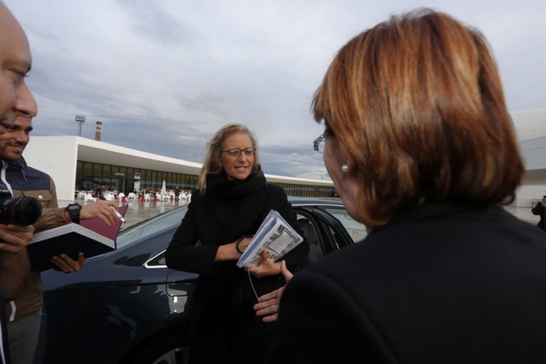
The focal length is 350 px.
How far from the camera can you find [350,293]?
59cm

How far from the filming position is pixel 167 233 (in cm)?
258

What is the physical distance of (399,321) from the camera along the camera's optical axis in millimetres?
568

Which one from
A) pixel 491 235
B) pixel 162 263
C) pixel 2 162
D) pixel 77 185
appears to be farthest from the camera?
pixel 77 185

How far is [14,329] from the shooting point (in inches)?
69.3

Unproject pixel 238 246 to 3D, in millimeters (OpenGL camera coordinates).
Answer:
(-179, -338, -1835)

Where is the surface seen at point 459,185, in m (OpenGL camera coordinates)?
(0.38, -0.01, -0.71)

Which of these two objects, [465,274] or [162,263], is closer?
[465,274]

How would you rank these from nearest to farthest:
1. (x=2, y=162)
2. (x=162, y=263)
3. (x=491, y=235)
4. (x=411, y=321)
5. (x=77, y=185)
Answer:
(x=411, y=321), (x=491, y=235), (x=2, y=162), (x=162, y=263), (x=77, y=185)

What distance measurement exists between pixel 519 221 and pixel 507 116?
9.3 inches

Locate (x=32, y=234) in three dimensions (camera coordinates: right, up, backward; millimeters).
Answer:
(-1092, -238, -1590)

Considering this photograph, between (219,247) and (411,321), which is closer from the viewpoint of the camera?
(411,321)

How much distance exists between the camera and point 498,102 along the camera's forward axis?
74cm

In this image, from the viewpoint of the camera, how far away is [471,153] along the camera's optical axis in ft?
2.28

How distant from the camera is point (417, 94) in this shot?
71 cm

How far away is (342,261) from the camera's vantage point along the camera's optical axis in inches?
25.1

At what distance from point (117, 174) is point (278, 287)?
1502 inches

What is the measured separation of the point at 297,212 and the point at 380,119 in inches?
97.1

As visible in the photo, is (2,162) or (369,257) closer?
(369,257)

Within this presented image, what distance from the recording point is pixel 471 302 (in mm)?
590

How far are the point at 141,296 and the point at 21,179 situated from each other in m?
0.99

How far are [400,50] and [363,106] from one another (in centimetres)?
15

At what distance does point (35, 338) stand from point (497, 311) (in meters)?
2.18
